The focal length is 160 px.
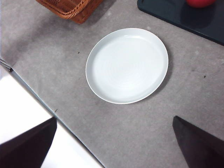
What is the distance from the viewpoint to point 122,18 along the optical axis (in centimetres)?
42.0

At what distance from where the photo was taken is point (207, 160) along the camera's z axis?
0.083 m

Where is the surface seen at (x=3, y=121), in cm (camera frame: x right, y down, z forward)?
(-28.8, 9.9, 40.7)

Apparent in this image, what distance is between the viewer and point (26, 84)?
43.7 cm

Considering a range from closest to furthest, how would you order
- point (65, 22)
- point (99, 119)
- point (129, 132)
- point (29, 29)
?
point (129, 132) < point (99, 119) < point (65, 22) < point (29, 29)

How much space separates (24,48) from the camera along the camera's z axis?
487mm

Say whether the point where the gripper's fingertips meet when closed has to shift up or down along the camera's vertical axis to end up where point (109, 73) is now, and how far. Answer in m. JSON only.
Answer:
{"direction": "up", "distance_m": 0.052}

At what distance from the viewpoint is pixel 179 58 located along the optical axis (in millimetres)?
337

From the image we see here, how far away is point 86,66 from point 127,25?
0.150 meters

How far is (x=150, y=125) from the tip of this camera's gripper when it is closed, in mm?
202

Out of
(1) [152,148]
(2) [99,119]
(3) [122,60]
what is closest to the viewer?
(1) [152,148]

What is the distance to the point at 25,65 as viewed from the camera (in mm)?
460

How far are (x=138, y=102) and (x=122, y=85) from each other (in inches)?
2.01

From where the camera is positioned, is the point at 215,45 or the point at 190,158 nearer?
the point at 190,158

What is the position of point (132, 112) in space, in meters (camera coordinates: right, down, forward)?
(0.037, 0.059, 0.324)

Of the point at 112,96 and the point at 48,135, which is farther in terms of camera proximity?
the point at 112,96

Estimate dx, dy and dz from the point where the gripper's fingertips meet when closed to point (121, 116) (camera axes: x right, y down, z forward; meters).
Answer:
(0.012, 0.039, 0.205)

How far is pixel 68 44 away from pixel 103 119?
238 mm

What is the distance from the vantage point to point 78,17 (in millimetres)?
429

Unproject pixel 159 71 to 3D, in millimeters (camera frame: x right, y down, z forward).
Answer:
(94, -27, 333)

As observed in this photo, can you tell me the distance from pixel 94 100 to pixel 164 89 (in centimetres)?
15.4

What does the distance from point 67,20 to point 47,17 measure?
8.3cm

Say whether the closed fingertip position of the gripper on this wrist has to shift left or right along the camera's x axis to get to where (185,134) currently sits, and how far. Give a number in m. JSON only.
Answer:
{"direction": "right", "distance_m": 0.045}

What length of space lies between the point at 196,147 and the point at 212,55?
0.289 m

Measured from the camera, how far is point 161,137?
29.3 cm

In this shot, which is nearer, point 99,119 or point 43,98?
point 99,119
